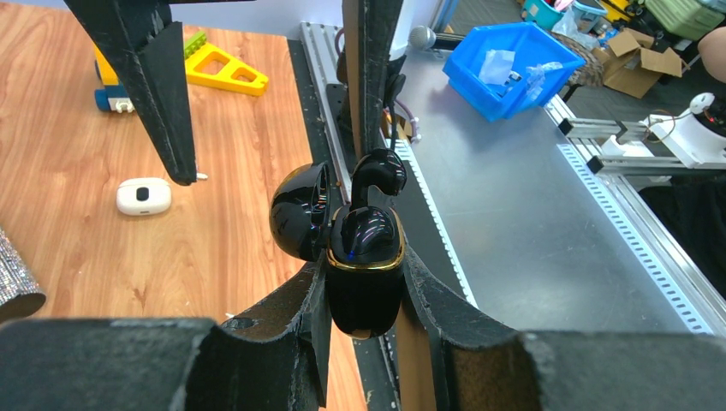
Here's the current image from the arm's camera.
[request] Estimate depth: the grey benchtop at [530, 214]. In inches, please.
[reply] 23.2 inches
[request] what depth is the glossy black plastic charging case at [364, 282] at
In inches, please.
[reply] 3.8 inches
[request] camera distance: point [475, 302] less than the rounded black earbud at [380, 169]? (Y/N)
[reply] N
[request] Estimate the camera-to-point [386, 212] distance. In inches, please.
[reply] 4.4 inches
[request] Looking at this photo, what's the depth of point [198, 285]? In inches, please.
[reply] 15.1 inches
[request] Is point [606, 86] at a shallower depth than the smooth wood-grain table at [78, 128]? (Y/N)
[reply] N
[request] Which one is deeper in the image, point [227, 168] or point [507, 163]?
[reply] Point [507, 163]
